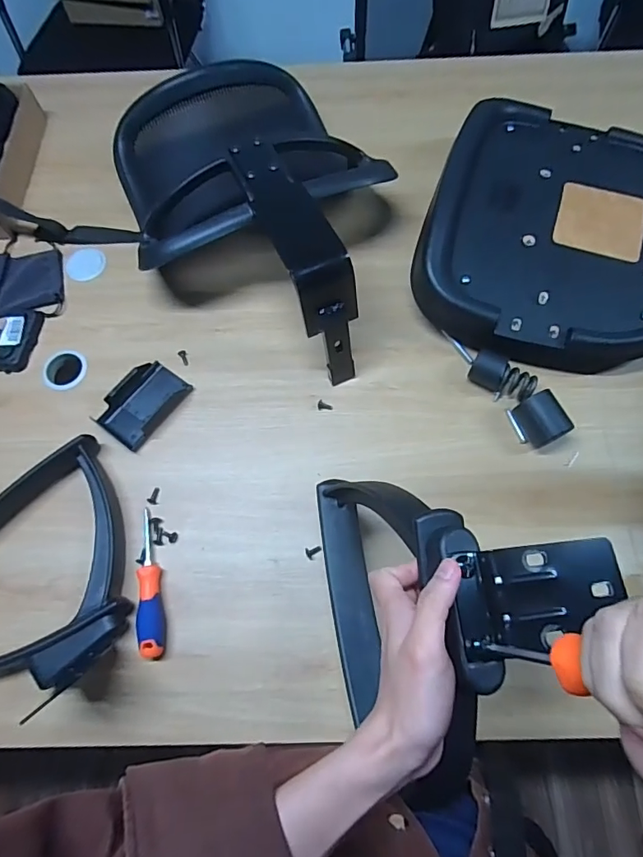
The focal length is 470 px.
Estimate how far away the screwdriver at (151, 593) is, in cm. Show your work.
Opposite edges: (148, 509), (148, 660)
Actual size parallel to the image plane ≈ 19.0 cm
Apparent size = 660 - 509 = 151 px
Distance from the camera = focal length · actual size / apparent size = 470 · 19.0 / 151 = 59.1 cm
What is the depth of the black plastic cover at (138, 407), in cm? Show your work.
Opposite edges: (171, 371), (112, 436)
Actual size parallel to the image plane ≈ 12.8 cm
Apparent size = √((171 - 112)² + (436 - 371)²) = 88 px
Distance from the camera = focal length · actual size / apparent size = 470 · 12.8 / 88 = 68.4 cm
